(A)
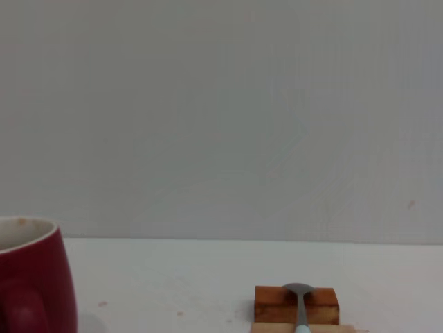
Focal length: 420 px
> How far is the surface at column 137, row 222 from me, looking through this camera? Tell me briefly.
Around 486 mm.
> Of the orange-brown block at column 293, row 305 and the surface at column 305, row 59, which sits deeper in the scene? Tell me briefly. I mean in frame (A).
Farther: the surface at column 305, row 59
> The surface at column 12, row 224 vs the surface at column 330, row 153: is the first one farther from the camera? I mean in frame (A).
Nope
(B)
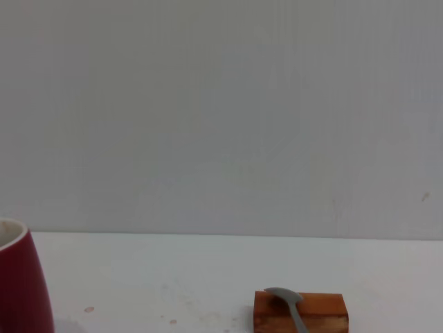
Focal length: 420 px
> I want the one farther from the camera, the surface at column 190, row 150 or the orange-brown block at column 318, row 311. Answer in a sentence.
That's the surface at column 190, row 150.
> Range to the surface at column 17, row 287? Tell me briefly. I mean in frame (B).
Around 201 mm.
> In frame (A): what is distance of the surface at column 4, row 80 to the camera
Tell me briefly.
456 mm or so.
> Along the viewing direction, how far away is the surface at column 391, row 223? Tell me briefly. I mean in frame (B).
Somewhere near 425 mm.
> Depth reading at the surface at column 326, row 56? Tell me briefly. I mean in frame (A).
Around 418 mm.
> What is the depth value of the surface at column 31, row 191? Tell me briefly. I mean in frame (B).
459 mm or so.
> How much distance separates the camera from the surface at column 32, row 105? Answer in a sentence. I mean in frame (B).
The depth is 428 mm.
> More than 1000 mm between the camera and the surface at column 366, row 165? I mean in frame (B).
Nope
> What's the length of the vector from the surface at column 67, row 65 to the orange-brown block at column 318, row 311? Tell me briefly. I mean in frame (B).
Roughly 319 mm.
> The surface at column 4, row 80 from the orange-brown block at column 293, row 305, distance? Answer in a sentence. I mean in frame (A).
They're about 378 mm apart.
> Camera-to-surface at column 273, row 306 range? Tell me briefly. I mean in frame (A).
303 mm, roughly.
